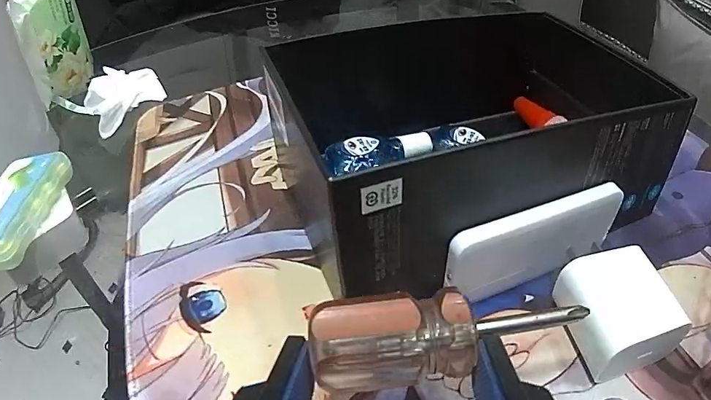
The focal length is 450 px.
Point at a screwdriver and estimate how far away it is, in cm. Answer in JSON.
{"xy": [398, 342], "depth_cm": 11.3}
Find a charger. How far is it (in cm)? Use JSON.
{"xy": [621, 323], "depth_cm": 14.0}
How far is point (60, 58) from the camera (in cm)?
30.8
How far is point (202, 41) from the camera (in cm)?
42.2
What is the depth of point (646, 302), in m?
0.147
